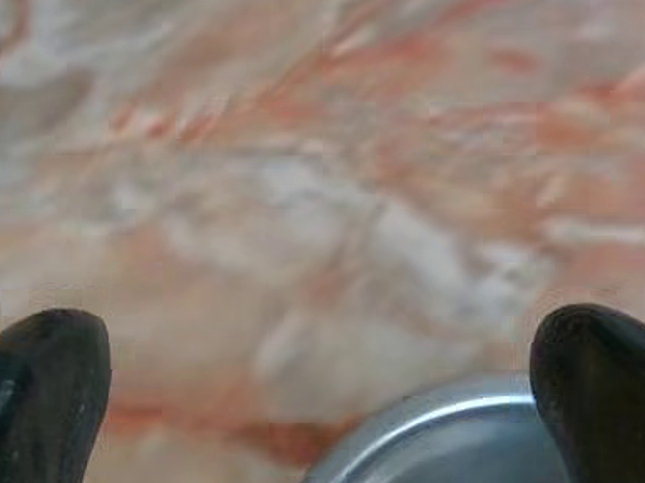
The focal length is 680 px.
point x=136, y=5 distance to camera - 43 cm
point x=413, y=368 distance to camera - 22 cm
point x=40, y=39 distance to camera - 41 cm
point x=331, y=455 distance to camera - 18 cm
point x=52, y=39 distance to camera - 41 cm
point x=147, y=176 distance to camera - 31 cm
